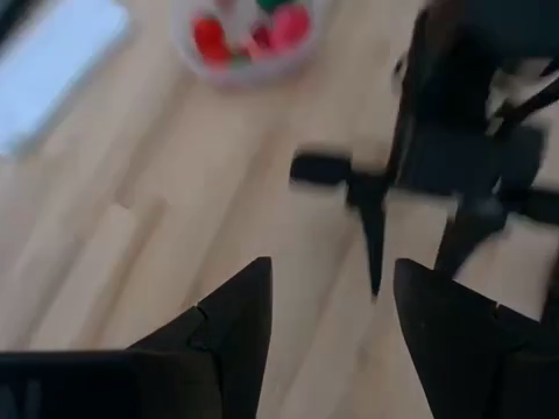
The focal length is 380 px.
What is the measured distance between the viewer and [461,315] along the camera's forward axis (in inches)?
2.72

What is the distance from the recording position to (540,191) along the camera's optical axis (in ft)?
0.733

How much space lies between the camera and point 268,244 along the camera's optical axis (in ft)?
1.338

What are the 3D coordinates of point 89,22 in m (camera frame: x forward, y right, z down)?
(0.502, -0.247, -0.243)

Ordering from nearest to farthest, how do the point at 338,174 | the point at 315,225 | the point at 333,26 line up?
1. the point at 338,174
2. the point at 315,225
3. the point at 333,26

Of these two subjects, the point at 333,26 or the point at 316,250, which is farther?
the point at 333,26

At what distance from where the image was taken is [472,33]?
16.1cm

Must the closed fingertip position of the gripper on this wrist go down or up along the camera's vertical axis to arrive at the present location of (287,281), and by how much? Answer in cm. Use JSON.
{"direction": "down", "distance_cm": 5.5}

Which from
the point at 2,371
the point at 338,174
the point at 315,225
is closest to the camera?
the point at 2,371

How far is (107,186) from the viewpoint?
44.8 centimetres

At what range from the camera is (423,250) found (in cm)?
38.7

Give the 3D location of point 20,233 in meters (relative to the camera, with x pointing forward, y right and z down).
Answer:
(0.445, -0.297, 0.028)

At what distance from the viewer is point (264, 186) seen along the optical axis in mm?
425

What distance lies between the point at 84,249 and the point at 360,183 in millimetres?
331

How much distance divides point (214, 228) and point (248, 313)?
350 millimetres

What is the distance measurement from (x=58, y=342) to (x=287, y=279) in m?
0.251

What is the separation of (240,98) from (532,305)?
0.390 metres

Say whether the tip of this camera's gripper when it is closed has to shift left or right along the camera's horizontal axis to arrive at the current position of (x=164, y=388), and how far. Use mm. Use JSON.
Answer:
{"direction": "left", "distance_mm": 28}

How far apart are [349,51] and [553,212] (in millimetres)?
317

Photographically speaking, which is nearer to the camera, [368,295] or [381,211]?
[381,211]

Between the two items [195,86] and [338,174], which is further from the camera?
[195,86]

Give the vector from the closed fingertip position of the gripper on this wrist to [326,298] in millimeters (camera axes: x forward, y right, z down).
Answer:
(277, 33, 72)

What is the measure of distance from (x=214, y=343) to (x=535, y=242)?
41.8 centimetres

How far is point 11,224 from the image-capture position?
45.0 centimetres

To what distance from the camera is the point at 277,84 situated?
457mm

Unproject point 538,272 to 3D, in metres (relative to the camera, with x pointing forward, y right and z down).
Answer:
(0.367, 0.264, 0.065)

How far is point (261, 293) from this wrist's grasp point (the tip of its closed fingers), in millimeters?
31
